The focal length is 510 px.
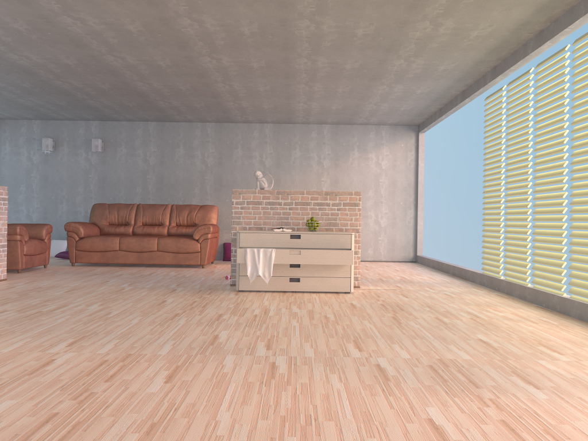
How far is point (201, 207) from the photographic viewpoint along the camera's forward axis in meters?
8.27

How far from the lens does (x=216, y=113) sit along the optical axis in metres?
8.39

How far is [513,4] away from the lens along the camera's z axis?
405 centimetres

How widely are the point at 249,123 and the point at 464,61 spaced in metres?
4.57

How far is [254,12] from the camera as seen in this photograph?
4.29m

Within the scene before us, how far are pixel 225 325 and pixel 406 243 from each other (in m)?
6.24

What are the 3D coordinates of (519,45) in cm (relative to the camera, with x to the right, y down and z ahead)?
(220, -171, 498)

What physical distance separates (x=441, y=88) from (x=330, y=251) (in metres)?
3.08

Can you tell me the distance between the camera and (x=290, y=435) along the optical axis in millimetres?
1722

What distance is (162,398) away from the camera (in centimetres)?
206

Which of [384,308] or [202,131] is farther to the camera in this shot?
[202,131]

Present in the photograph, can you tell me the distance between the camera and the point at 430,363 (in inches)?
103

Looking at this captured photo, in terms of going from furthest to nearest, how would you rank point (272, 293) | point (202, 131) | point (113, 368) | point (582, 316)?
1. point (202, 131)
2. point (272, 293)
3. point (582, 316)
4. point (113, 368)

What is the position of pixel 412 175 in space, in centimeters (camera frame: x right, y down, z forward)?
(214, -81, 920)

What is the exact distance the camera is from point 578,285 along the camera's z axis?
3976 mm

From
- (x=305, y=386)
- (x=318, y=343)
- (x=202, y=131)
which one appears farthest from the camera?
(x=202, y=131)

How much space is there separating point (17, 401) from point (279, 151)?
7518 millimetres

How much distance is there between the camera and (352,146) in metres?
9.21

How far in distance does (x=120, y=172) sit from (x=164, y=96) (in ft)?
8.16

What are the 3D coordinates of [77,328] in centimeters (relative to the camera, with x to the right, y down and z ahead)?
(-142, 70, 333)

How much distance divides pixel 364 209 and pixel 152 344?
21.9 ft

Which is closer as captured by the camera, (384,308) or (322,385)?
(322,385)

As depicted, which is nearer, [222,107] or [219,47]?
[219,47]
